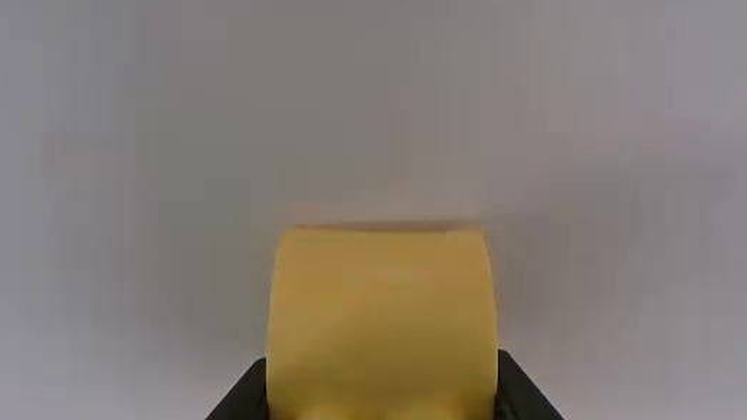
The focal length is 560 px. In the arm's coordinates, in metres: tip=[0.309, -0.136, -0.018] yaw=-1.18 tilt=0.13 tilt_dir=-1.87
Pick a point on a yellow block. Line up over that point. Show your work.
Yellow block: pixel (382, 322)
Where the gripper would land: (380, 387)
Gap right in the picture ≈ -0.001 m
Gap up in the picture ≈ 0.024 m
Picture right, in the arm's axes = (cos(yaw), sin(yaw)) = (cos(-1.18), sin(-1.18)) = (0.381, -0.925)
Picture up, in the arm's axes = (-sin(yaw), cos(yaw)) = (0.925, 0.381)
Move = gap right × picture right + gap up × picture up = -0.001 × (0.381, -0.925) + 0.024 × (0.925, 0.381) = (0.022, 0.010) m
Target = tip + move = (0.309, -0.136) + (0.022, 0.010) = (0.331, -0.126) m
Distance to move = √(0.022² + 0.010²) = 0.024 m
Lined up before the move (within 0.02 m)? 0.024 ≥ 0.02, so no
